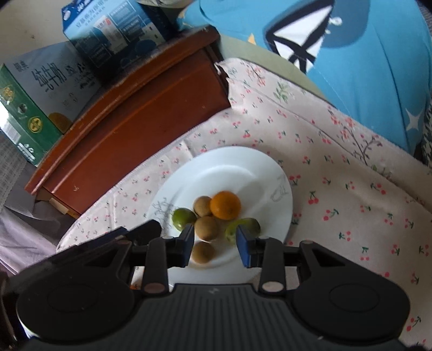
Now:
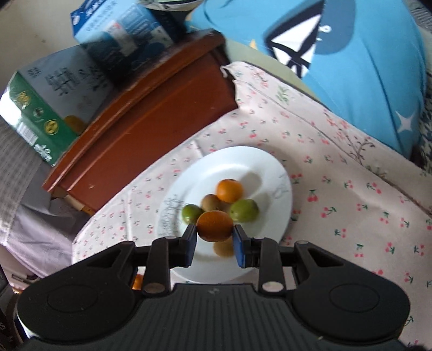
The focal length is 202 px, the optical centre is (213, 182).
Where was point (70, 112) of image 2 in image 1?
[55, 110]
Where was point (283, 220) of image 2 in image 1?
[284, 224]
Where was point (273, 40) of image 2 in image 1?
[275, 33]
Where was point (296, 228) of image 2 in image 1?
[297, 232]
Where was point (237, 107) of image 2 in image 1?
[229, 106]
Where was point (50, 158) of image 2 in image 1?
[33, 158]
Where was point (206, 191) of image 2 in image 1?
[198, 193]
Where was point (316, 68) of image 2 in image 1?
[322, 63]
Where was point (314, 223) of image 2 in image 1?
[316, 227]
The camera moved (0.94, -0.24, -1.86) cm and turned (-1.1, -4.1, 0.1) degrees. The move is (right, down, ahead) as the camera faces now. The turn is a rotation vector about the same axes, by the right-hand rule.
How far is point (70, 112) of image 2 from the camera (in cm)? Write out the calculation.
Match in image 1: (55, 110)
Lens distortion: too large to triangulate
Depth: about 30.0 cm
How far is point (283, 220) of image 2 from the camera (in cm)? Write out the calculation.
Match in image 1: (284, 224)
Lens distortion: too large to triangulate
Depth: about 20.5 cm
